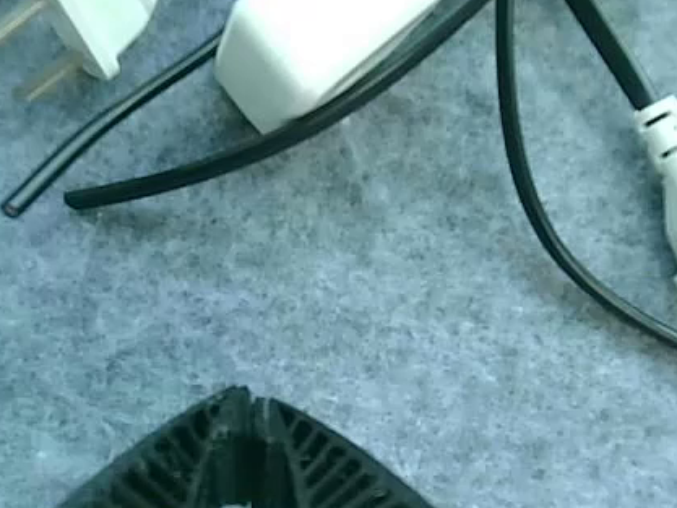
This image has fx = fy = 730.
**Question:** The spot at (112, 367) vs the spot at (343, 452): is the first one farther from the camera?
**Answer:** yes

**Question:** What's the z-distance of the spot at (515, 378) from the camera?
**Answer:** roughly 0.151m

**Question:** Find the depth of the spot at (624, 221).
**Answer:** roughly 0.161m

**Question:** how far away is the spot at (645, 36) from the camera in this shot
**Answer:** roughly 0.173m

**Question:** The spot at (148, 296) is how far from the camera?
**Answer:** roughly 0.145m

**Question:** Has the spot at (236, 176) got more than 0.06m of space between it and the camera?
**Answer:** yes

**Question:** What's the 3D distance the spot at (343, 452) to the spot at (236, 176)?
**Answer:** roughly 0.067m

